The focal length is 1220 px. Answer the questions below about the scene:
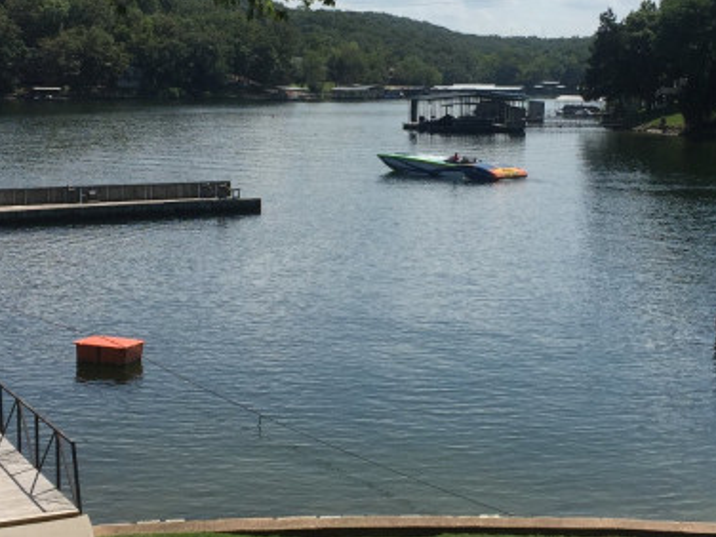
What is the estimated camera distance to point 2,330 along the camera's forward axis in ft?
114

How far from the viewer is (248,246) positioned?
52.0 m

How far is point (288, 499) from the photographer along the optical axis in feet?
68.9

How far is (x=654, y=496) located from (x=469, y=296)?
64.3ft

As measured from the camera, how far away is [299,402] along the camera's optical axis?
1079 inches

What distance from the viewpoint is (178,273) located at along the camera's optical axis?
4508cm

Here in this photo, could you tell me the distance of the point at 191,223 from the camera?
59243 millimetres

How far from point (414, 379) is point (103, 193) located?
35.4 m

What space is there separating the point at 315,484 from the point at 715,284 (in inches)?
977

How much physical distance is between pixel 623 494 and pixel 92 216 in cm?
4199

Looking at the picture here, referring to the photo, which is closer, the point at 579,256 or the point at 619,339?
the point at 619,339

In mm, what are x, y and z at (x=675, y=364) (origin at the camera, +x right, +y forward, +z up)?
(8105, 31130, -2455)

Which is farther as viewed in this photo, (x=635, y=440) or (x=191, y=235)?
(x=191, y=235)

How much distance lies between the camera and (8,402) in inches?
1075

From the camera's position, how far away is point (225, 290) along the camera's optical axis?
41528 mm

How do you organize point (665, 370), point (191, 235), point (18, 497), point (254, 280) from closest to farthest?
point (18, 497)
point (665, 370)
point (254, 280)
point (191, 235)

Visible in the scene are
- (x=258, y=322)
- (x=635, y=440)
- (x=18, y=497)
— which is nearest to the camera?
(x=18, y=497)

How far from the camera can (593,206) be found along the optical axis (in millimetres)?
67695

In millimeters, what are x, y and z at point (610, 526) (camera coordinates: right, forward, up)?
(3221, 15700, -3280)

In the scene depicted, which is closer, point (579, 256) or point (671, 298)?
point (671, 298)

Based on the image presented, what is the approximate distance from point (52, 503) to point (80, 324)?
19.1 metres

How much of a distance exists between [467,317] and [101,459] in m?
16.1

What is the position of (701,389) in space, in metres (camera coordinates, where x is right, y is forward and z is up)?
(8.11, 28.73, -2.85)
